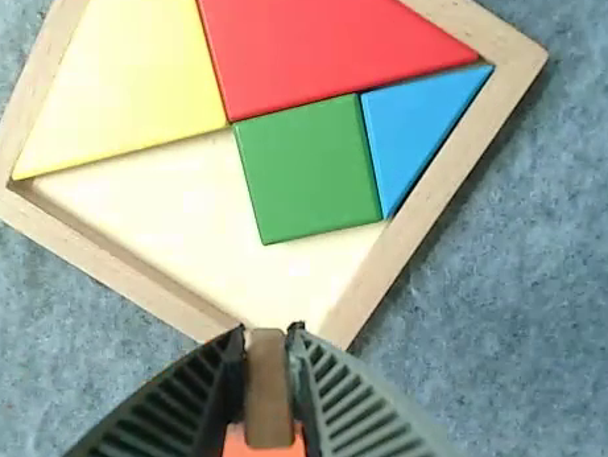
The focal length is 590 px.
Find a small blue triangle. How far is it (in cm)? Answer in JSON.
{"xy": [416, 116], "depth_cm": 15.6}
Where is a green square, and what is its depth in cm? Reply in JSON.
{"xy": [310, 169], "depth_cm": 16.3}
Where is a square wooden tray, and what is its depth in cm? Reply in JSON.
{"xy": [157, 215], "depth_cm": 17.9}
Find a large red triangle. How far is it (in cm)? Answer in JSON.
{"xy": [310, 16], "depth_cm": 15.4}
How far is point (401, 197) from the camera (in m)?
0.162
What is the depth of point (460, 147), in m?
0.158
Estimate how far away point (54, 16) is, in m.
0.164
